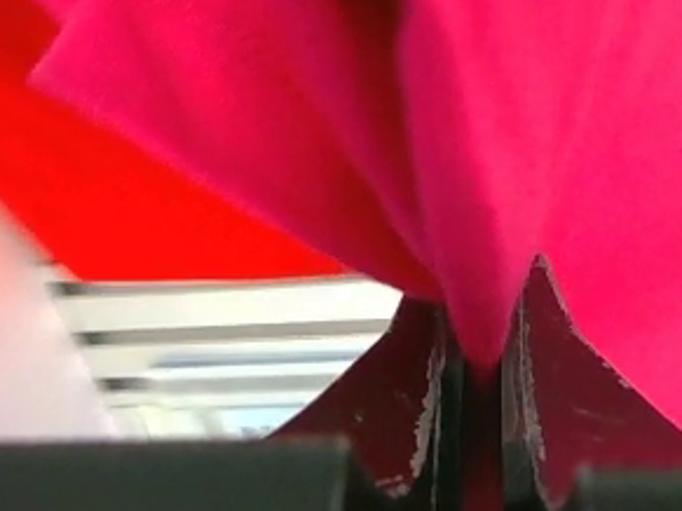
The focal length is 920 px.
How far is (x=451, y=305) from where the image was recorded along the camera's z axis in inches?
4.57

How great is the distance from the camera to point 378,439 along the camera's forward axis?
0.078 meters

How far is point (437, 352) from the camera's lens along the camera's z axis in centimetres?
10.1

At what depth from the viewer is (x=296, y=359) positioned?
0.438m

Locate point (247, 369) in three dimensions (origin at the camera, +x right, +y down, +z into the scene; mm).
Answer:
(-42, 52, 452)

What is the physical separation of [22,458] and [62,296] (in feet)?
1.361

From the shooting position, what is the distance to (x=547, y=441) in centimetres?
7.4

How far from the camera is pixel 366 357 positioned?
10.1cm

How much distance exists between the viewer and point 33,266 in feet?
1.390

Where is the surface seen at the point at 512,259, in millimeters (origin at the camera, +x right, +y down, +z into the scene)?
(23, 1, 120)

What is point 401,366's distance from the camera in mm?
96

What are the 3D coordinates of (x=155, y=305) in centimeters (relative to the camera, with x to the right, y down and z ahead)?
(-8.1, 2.1, 43.6)

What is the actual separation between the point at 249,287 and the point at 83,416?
107mm

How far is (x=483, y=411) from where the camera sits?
91mm
